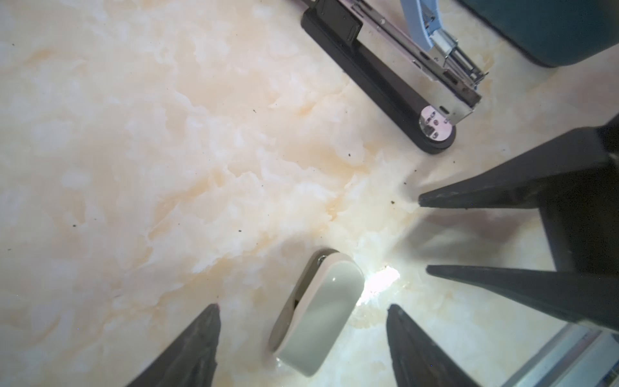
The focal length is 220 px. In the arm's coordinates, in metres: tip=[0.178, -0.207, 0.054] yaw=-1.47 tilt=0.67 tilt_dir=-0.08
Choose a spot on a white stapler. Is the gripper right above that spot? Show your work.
White stapler: pixel (318, 314)
Spot straight below the gripper: (294, 305)
Error right in the picture ≈ 0.012 m
Error up in the picture ≈ -0.003 m
Picture right, in the arm's axes = (cos(yaw), sin(yaw)) = (cos(-1.47), sin(-1.47)) = (0.101, -0.995)
Picture up, in the arm's axes = (-sin(yaw), cos(yaw)) = (0.995, 0.101)
Move = error right · picture right + error up · picture up = 0.012 · (0.101, -0.995) + (-0.003) · (0.995, 0.101) = (-0.002, -0.012) m
Target = tip + move = (0.178, -0.207) + (-0.002, -0.012) = (0.176, -0.219) m
Distance to move = √((-0.002)² + (-0.012)²) = 0.012 m
Lined up (within 0.02 m)? 0.012 < 0.02, so yes
